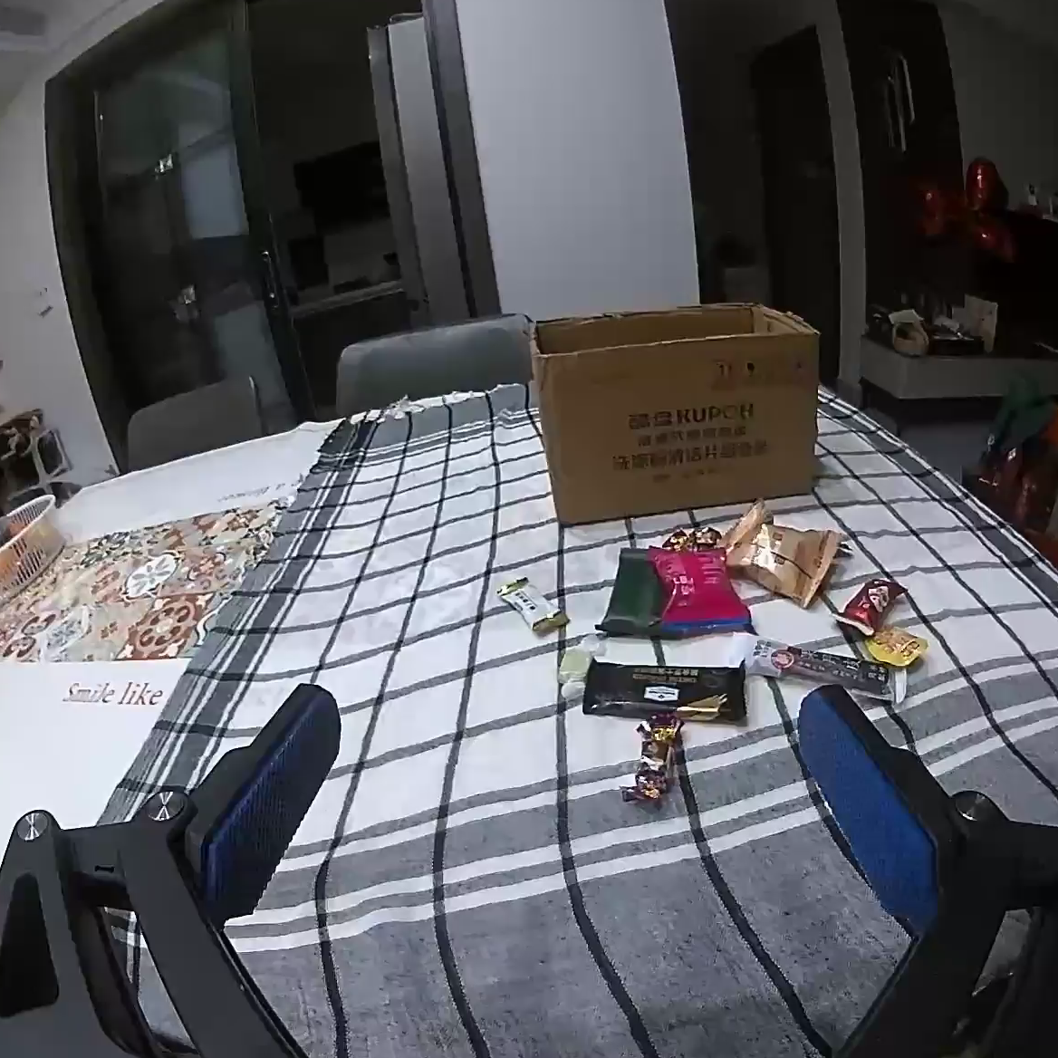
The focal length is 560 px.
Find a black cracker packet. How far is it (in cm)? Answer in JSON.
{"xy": [618, 689], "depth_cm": 30.5}
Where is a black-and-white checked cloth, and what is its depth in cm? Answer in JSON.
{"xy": [466, 902], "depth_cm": 21.0}
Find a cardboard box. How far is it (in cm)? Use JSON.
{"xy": [683, 407], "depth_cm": 42.3}
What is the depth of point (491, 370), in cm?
90.3
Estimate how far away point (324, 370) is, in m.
2.97
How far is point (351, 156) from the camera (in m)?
2.29
